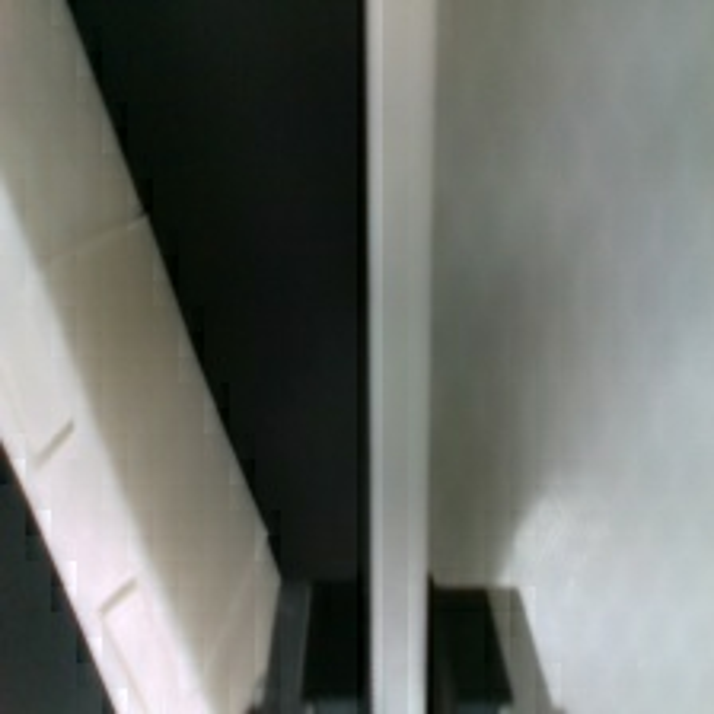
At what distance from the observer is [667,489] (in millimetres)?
97

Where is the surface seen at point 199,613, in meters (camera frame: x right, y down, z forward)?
(-0.032, 0.029, 0.098)

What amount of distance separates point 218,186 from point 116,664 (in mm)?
58

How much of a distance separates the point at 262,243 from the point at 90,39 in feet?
0.15

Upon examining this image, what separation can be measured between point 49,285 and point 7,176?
12 millimetres

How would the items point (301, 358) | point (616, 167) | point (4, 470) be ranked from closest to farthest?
point (616, 167), point (301, 358), point (4, 470)

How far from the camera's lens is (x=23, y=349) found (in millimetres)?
92

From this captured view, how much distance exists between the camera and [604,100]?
0.09m

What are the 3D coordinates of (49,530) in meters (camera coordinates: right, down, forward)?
(-0.061, 0.020, 0.099)

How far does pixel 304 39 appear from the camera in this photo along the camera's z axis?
0.09 m

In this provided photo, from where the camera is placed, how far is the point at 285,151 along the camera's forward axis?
0.10m

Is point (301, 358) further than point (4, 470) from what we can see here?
No

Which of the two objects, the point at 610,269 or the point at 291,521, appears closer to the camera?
the point at 610,269

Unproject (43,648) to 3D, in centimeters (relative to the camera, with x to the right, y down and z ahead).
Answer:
(-9.4, 4.9, 14.8)

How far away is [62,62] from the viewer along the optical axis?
0.339 ft

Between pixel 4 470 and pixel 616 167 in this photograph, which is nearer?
pixel 616 167

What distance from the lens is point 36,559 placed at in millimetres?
141

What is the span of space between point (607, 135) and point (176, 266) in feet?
0.29

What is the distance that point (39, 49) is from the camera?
0.10m

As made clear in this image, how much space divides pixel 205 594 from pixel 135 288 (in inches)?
1.53

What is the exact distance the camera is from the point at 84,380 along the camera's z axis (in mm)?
91

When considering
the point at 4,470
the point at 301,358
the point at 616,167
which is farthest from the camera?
the point at 4,470
